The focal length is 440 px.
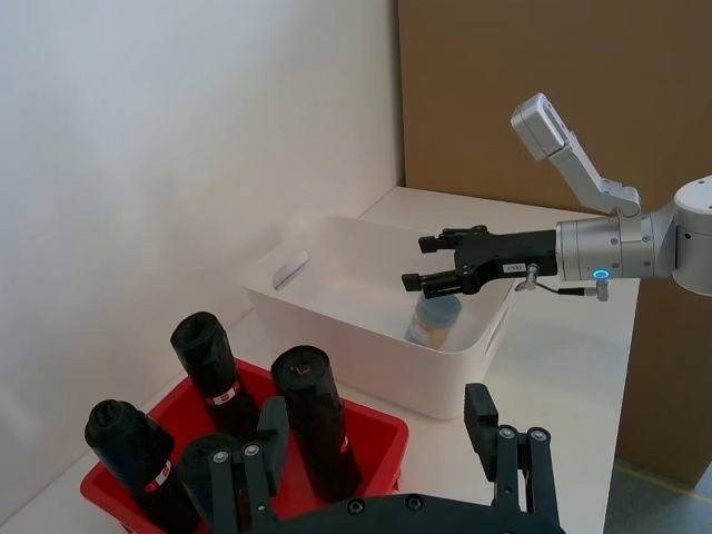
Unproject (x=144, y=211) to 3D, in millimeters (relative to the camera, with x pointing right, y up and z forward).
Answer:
(-235, 54, 479)

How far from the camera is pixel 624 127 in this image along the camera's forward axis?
708mm

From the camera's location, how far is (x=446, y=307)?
1.554 feet

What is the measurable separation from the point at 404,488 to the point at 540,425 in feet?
0.521

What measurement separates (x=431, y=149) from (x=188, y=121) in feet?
1.731

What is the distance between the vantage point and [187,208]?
527 millimetres

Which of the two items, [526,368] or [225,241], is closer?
[526,368]

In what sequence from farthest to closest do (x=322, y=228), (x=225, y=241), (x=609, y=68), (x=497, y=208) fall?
(x=497, y=208) → (x=609, y=68) → (x=322, y=228) → (x=225, y=241)

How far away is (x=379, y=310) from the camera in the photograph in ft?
2.066

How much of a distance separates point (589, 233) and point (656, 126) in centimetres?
44.0

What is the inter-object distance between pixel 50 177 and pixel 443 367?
398 millimetres

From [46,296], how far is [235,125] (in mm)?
294

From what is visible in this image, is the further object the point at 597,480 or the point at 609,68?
the point at 609,68

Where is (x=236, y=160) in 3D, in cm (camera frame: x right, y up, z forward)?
(-16.1, 13.2, 57.9)

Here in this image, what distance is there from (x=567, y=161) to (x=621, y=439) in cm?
95.6

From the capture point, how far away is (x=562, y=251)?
393 millimetres

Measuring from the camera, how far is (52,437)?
434mm

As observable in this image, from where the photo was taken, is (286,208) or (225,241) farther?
(286,208)

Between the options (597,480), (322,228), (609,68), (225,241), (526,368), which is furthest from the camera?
(609,68)

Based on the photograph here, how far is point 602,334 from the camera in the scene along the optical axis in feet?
1.820

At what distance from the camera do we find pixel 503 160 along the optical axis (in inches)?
32.86

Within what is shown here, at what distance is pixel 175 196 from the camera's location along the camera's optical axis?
50.9 centimetres

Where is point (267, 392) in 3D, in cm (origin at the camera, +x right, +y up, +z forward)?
(-9.5, -13.7, 45.8)
